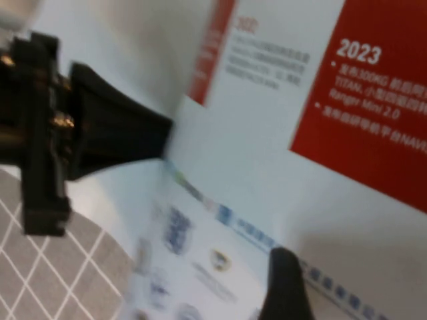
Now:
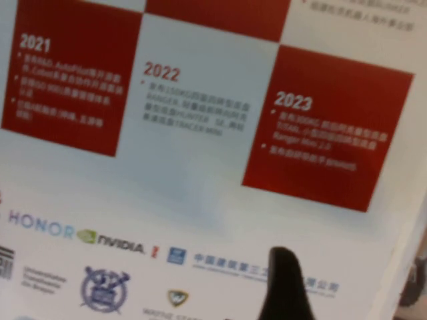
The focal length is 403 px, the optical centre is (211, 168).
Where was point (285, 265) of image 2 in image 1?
on the gripper
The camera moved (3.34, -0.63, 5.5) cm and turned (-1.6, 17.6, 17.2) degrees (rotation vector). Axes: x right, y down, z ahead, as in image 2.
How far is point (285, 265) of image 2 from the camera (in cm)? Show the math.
Match in image 1: it moves with the camera, so can't triangulate
Depth by eye ≈ 10.3 cm
